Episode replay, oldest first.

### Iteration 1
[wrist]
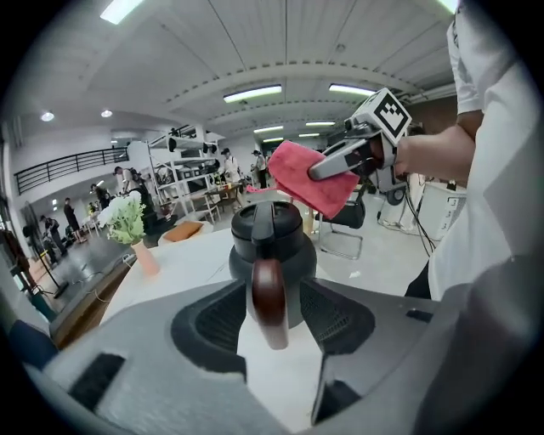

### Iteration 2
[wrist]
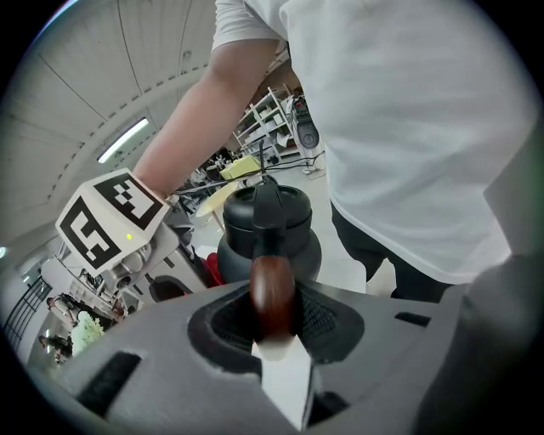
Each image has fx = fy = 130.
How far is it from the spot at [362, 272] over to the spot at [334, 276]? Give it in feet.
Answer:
0.2
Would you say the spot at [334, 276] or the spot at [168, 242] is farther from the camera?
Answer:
spot at [334, 276]
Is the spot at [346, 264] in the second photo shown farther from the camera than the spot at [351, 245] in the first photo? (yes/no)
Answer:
No
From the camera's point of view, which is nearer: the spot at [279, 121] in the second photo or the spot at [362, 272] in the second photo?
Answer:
spot at [362, 272] in the second photo
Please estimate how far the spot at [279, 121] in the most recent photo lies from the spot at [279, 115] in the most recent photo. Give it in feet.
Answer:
0.5
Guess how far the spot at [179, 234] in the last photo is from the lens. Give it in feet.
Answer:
0.4
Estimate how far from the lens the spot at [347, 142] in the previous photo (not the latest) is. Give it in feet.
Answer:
0.6
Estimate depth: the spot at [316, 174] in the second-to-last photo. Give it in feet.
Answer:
0.6
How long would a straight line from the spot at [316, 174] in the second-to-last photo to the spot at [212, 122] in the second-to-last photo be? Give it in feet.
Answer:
17.0
